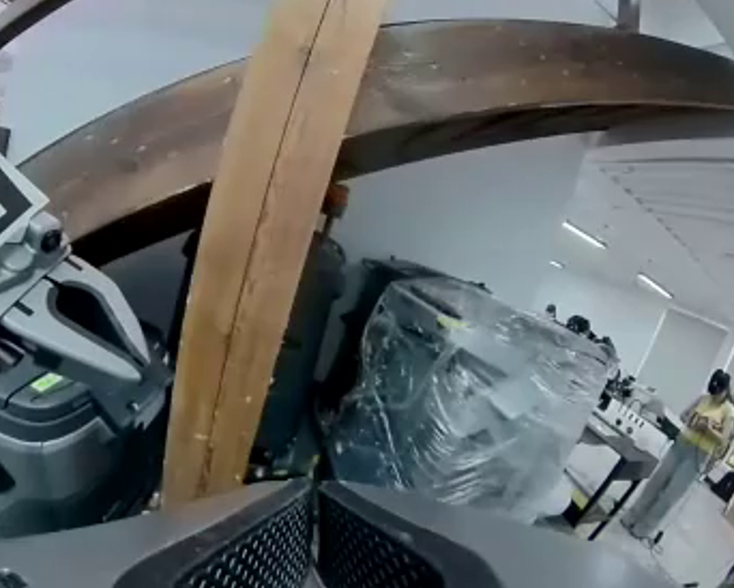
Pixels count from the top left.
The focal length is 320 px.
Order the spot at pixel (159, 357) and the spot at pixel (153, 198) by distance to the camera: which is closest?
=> spot at pixel (153, 198)
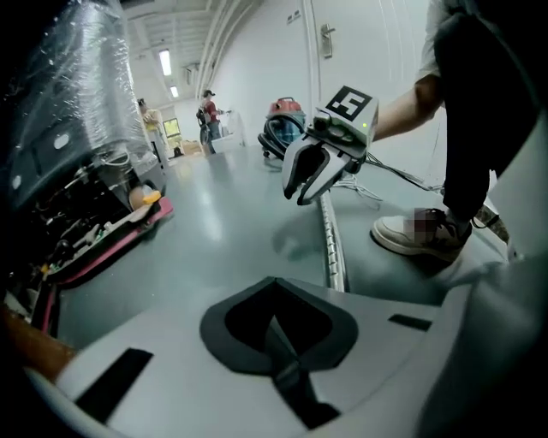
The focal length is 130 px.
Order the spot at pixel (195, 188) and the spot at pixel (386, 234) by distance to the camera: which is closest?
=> spot at pixel (386, 234)
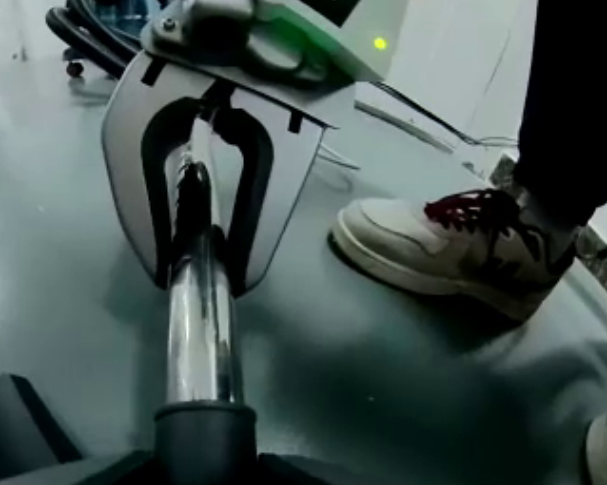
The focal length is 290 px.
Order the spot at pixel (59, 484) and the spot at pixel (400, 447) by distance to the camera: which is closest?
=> spot at pixel (59, 484)
